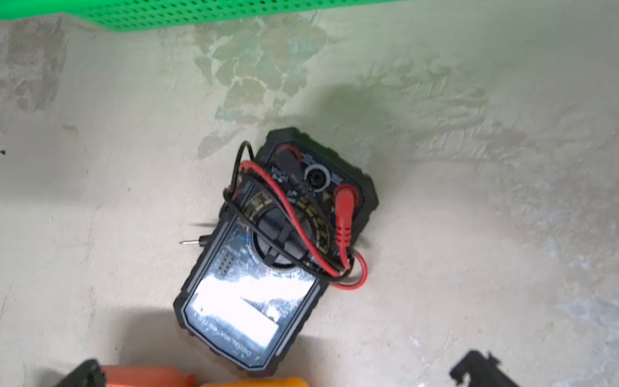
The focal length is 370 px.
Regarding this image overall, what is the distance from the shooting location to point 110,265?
268mm

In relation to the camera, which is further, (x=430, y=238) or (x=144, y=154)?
(x=144, y=154)

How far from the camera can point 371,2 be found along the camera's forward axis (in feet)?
0.74

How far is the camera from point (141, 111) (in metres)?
0.28

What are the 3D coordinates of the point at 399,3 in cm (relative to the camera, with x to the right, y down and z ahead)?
(5.6, -11.3, 23.3)

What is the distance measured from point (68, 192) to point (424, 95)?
27.3 centimetres

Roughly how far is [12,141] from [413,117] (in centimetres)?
33.3

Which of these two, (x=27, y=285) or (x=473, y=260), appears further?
(x=27, y=285)

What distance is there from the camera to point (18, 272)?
29.0 centimetres

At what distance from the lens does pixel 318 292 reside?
0.20 m

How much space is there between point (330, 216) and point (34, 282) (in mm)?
256

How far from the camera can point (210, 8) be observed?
8.84 inches

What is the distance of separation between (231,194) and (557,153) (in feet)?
0.57

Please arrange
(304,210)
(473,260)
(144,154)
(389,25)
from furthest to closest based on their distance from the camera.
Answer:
(144,154) → (389,25) → (473,260) → (304,210)

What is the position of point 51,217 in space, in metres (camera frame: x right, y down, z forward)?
(-0.209, 0.018, 0.287)

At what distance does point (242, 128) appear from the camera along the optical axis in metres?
0.25

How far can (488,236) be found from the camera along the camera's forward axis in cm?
21.0
